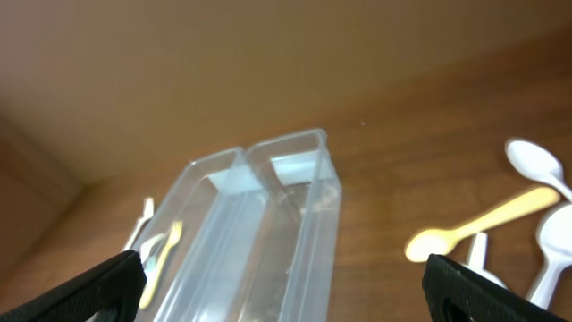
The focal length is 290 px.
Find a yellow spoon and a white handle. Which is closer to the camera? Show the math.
Yellow spoon: pixel (433, 241), depth ≈ 30.7 cm
White handle: pixel (542, 287), depth ≈ 23.9 cm
Comparison: 23.9 < 30.7
Closer to the camera: white handle
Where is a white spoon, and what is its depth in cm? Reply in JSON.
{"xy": [537, 165], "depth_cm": 31.2}
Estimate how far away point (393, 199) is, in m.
0.377
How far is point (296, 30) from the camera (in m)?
0.538
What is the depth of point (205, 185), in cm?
51.5
